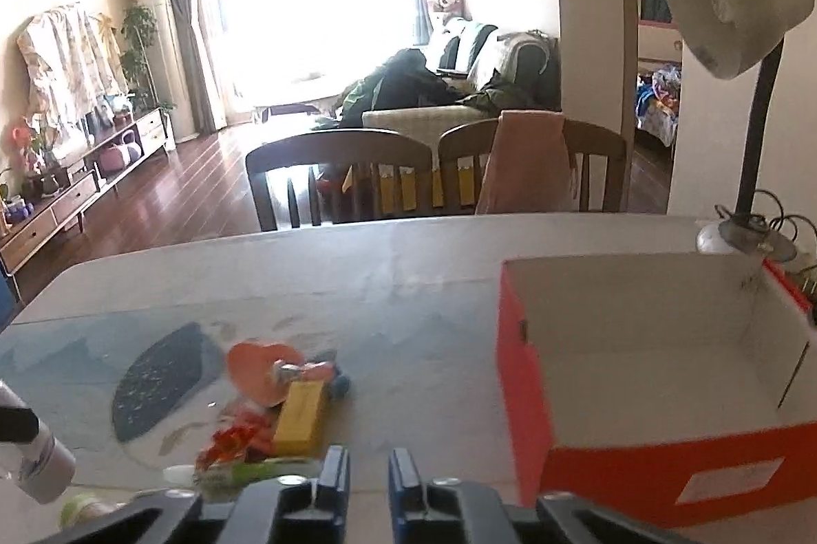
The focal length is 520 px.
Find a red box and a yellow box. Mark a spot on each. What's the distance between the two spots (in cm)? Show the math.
Red box: at (647, 373), depth ≈ 43.6 cm
Yellow box: at (299, 429), depth ≈ 39.7 cm
Gap across the image ≈ 31.9 cm
Depth gap = 43.6 - 39.7 = 3.9 cm
Total distance = sqrt(gap across the image^2 + depth gap^2) = sqrt(31.9^2 + 3.9^2) = 32.1 cm
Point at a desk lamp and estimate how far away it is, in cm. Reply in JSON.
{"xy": [734, 10], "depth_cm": 30.1}
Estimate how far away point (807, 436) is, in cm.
23.7
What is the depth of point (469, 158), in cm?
114.9
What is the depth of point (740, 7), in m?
0.299
